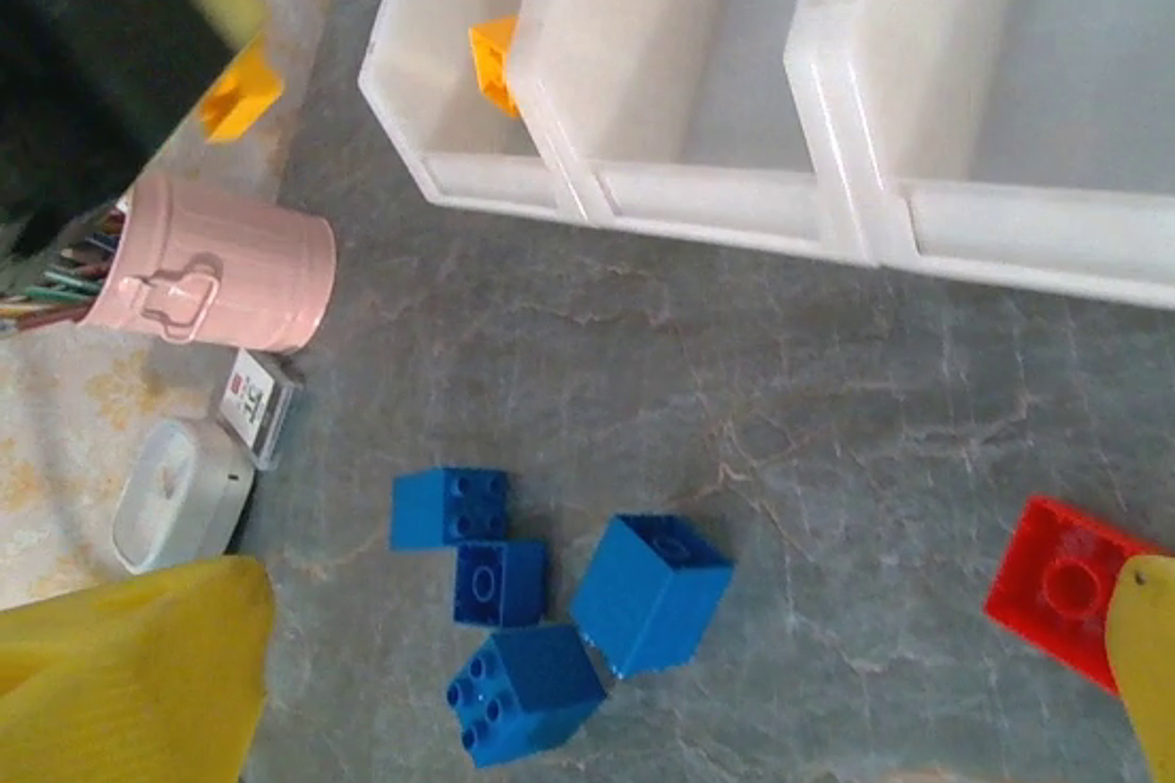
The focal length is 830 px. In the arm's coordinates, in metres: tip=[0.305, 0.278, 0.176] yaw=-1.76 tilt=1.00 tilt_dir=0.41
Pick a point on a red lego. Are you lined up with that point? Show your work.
Red lego: at (1061, 562)
Going straight down, the gripper lands at: (1083, 577)
Offset right in the picture ≈ -0.005 m
Offset up in the picture ≈ 0.003 m
Picture right, in the arm's axes = (cos(yaw), sin(yaw)) = (cos(-1.76), sin(-1.76)) = (-0.188, -0.982)
Picture up, in the arm's axes = (-sin(yaw), cos(yaw)) = (0.982, -0.188)
Move = offset right · picture right + offset up · picture up = -0.005 · (-0.188, -0.982) + 0.003 · (0.982, -0.188) = (0.004, 0.004) m
Target = tip + move = (0.305, 0.278) + (0.004, 0.004) = (0.309, 0.282) m
Length of the move = √(0.004² + 0.004²) = 0.006 m
Lined up (within 0.02 m)? 0.006 < 0.02, so yes
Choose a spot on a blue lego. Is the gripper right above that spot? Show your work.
Blue lego: at (654, 584)
Going straight down, the gripper lands at: (1083, 577)
Offset right in the picture ≈ -0.124 m
Offset up in the picture ≈ -0.003 m
Picture right, in the arm's axes = (cos(yaw), sin(yaw)) = (cos(-1.76), sin(-1.76)) = (-0.188, -0.982)
Picture up, in the arm's axes = (-sin(yaw), cos(yaw)) = (0.982, -0.188)
Move = offset right · picture right + offset up · picture up = -0.124 · (-0.188, -0.982) + (-0.003) · (0.982, -0.188) = (0.020, 0.122) m
Target = tip + move = (0.305, 0.278) + (0.020, 0.122) = (0.325, 0.400) m
Length of the move = √(0.020² + 0.122²) = 0.124 m
Lined up (within 0.02 m)? 0.124 ≥ 0.02, so no
